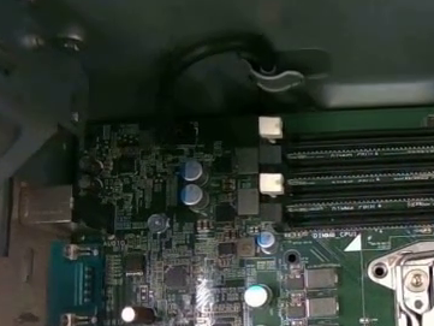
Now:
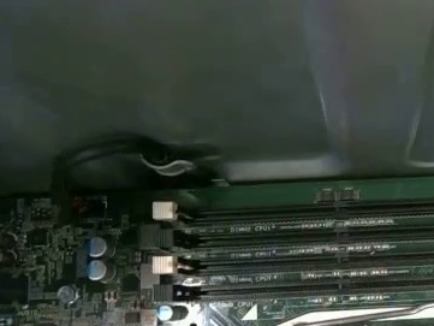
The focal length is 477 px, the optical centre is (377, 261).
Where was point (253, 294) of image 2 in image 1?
[356, 223]
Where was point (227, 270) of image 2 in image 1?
[328, 197]
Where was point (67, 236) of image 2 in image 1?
[156, 163]
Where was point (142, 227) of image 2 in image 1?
[238, 153]
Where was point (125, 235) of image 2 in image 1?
[218, 162]
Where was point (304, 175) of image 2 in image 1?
[410, 98]
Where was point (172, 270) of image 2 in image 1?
[280, 188]
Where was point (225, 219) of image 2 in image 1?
[326, 144]
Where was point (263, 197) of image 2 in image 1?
[366, 123]
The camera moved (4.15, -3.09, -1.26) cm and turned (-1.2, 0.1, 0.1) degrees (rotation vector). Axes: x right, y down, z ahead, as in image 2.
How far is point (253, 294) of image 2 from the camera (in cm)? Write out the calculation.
Match in image 1: (356, 223)
Lens distortion: small
Corrected for the turn = (356, 223) rotated by (1.2, -0.1, -0.1) degrees = (355, 213)
Shift in x = 355 - 253 = 102 px
Pixels from centre = 355 - 377 = -22 px
Depth = (focal length * move right - pixels from centre * move ahead) / shift = (477 * 4.15 - (-22) * (-1.26)) / 102 = (1979.55 - 27.72) / 102 = 1951.83 / 102 = 19.1 cm
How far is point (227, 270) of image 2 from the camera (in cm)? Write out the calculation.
Match in image 1: (328, 197)
Lens distortion: small
Corrected for the turn = (328, 197) rotated by (1.2, -0.1, -0.1) degrees = (327, 187)
Shift in x = 327 - 227 = 100 px
Pixels from centre = 327 - 377 = -50 px
Depth = (focal length * move right - pixels from centre * move ahead) / shift = (477 * 4.15 - (-50) * (-1.26)) / 100 = (1979.55 - 63) / 100 = 1916.55 / 100 = 19.2 cm
